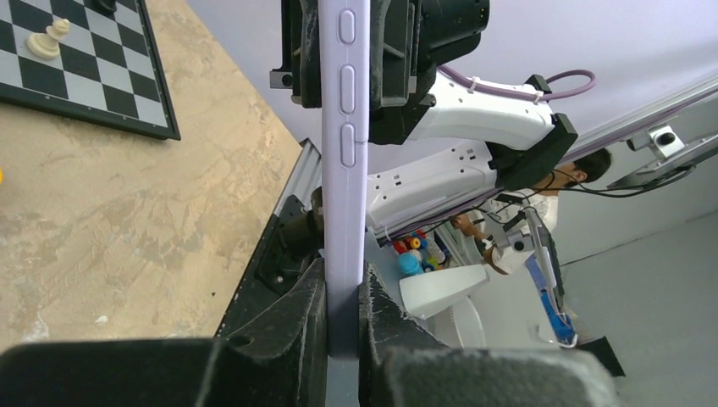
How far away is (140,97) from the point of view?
435 millimetres

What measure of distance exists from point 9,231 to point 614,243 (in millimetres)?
3515

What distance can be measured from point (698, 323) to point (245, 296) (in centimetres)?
307.4

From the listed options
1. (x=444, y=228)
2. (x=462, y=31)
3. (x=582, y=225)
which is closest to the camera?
(x=462, y=31)

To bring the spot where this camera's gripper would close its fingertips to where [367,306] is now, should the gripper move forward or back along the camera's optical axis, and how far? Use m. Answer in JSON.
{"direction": "back", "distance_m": 0.053}

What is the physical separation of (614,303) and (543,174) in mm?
2840

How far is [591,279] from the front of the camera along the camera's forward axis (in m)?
2.883

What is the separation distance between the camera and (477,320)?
1.351m

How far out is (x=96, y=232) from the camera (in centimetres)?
34.7

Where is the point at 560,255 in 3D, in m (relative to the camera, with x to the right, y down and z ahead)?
(1.642, 0.409, 3.024)

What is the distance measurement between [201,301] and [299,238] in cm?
18.2

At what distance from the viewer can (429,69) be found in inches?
11.83

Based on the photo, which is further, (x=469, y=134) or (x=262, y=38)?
(x=262, y=38)

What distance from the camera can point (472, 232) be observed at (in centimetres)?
155.7

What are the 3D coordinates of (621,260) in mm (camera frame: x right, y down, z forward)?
(2045, 429, 2862)

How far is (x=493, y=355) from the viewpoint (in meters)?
0.033

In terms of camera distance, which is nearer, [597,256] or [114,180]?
[114,180]

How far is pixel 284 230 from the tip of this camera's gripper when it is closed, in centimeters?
44.4

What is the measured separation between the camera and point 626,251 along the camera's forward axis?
2894 millimetres

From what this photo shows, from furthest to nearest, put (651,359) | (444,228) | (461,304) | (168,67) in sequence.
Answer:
1. (651,359)
2. (444,228)
3. (461,304)
4. (168,67)

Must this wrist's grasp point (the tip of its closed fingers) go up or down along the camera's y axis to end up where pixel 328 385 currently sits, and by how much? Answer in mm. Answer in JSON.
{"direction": "down", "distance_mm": 22}

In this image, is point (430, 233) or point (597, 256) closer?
point (430, 233)

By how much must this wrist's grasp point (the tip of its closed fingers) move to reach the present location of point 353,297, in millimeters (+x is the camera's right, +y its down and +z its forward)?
(5, 1, -46)

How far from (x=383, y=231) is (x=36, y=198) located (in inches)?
27.22

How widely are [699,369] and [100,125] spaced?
3150 mm

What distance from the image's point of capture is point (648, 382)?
226.1 centimetres

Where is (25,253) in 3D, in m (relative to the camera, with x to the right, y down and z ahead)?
(-0.276, 0.038, 0.293)
